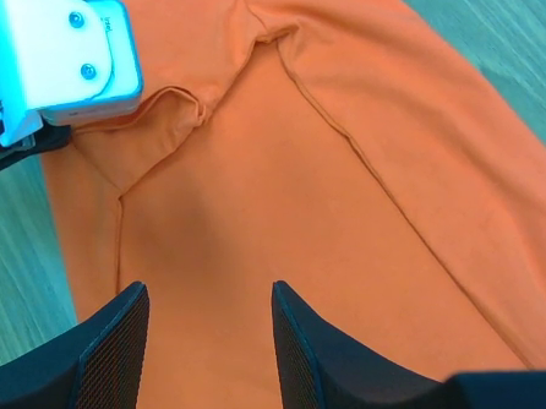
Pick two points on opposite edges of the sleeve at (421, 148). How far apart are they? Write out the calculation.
Real size ≈ 9.1 cm
Edge pixels: (380, 183), (492, 89)
Size in the image = √((492 − 380)² + (183 − 89)²) = 146 px
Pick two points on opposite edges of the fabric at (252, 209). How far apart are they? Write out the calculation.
Real size ≈ 31.3 cm
Edge pixels: (65, 260), (533, 134)
Size in the image = √((533 − 65)² + (260 − 134)²) = 485 px
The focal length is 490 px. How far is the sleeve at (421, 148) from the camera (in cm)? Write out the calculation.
Depth = focal length × real size / size in the image = 490 × 9.1 / 146 = 30.5 cm
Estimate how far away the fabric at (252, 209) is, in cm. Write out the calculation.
Depth = focal length × real size / size in the image = 490 × 31.3 / 485 = 31.6 cm
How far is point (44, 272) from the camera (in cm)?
33.7
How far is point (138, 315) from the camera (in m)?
0.14
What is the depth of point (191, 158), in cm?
33.2
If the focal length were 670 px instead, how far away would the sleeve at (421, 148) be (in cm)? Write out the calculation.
Depth = focal length × real size / size in the image = 670 × 9.1 / 146 = 41.8 cm
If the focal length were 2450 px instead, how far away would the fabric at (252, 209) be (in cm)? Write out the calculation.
Depth = focal length × real size / size in the image = 2450 × 31.3 / 485 = 158.1 cm
